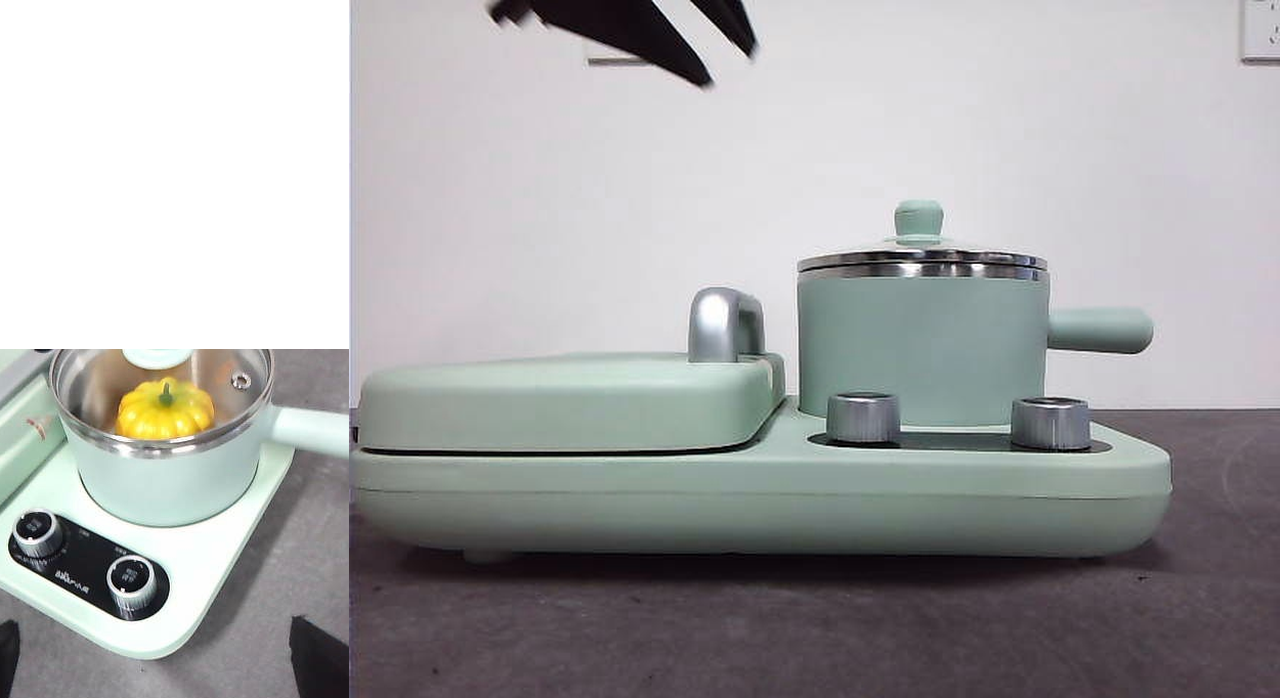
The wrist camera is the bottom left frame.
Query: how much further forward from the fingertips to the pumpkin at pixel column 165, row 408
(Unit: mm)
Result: 259 millimetres.
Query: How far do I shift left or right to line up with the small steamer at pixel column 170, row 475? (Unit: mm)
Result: Right by 11 millimetres.
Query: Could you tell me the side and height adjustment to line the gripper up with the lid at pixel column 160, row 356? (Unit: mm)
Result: Right by 5 millimetres / up by 65 millimetres.
